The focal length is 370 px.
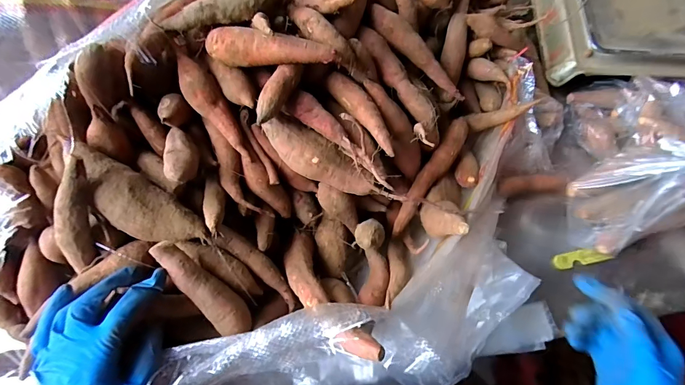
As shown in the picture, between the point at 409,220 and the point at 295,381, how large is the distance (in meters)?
0.240

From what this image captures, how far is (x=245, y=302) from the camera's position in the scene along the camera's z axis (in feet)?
1.231

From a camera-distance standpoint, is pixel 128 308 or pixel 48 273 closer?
pixel 128 308

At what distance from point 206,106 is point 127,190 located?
11.7 centimetres

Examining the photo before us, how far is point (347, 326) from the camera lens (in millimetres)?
326

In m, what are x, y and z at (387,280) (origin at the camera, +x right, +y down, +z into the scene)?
(0.051, 0.101, 0.420)

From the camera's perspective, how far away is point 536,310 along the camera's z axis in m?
0.483

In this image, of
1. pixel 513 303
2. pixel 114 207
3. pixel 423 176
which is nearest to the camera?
pixel 114 207

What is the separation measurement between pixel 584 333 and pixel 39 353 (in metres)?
0.505

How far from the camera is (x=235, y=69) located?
405mm

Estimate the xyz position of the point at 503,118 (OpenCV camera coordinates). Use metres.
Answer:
(0.215, -0.099, 0.487)

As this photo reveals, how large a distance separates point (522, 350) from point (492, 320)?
0.102 meters

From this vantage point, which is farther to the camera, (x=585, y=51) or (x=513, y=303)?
(x=585, y=51)

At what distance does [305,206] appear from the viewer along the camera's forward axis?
1.477 ft

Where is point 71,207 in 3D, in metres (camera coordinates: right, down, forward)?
(-0.256, 0.014, 0.345)

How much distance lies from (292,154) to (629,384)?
0.376 metres

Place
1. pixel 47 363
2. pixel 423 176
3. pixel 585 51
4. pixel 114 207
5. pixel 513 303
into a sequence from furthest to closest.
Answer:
pixel 585 51 > pixel 423 176 > pixel 513 303 > pixel 114 207 > pixel 47 363

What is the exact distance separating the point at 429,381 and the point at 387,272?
0.405 ft

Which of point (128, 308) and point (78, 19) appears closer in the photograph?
point (128, 308)

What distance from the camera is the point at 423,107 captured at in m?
0.444

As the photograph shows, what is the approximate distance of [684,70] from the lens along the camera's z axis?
557 mm

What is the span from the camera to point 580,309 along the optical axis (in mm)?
370

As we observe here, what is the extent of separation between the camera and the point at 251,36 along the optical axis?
14.76 inches
